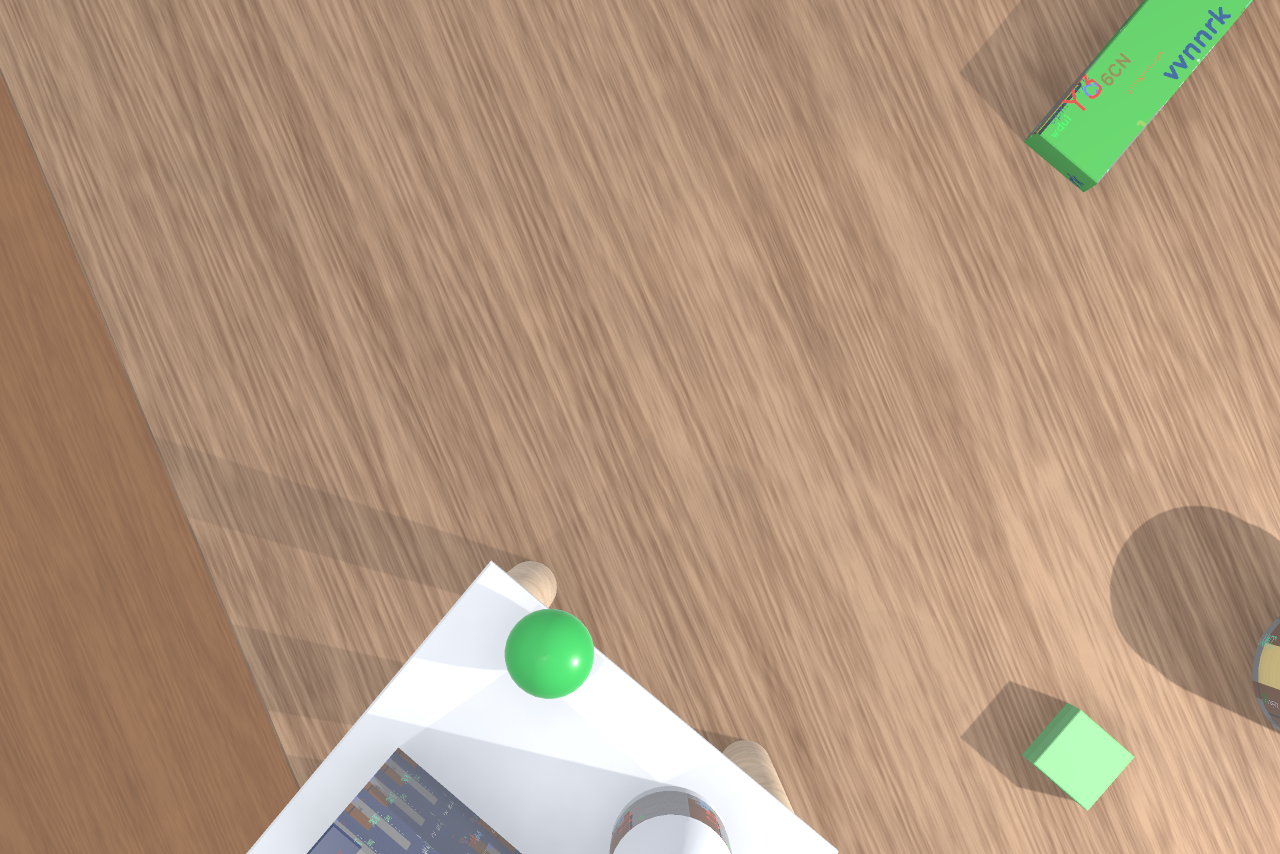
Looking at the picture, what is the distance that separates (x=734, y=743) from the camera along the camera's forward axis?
1259 mm

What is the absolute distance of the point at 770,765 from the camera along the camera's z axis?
1185mm

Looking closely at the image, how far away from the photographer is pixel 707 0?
127.1 cm

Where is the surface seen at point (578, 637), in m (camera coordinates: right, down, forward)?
(-0.025, 0.087, 0.942)

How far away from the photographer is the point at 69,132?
126.9 centimetres

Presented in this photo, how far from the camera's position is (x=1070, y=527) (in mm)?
1265

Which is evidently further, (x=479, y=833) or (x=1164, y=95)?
(x=1164, y=95)

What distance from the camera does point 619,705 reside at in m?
0.97

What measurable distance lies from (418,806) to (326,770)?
0.297 feet

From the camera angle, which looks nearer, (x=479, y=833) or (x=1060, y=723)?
(x=479, y=833)

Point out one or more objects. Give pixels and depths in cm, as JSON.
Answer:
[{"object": "ball", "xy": [549, 653], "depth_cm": 93.5}]

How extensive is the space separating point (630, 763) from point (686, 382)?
34.1 centimetres

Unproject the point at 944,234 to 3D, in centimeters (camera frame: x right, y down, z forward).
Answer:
(17.0, -10.7, 126.8)

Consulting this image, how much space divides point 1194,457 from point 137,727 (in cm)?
117.4

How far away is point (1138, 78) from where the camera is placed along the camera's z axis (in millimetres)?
1229

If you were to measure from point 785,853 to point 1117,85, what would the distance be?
19.26 inches

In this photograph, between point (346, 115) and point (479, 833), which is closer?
point (479, 833)

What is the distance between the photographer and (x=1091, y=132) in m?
1.23
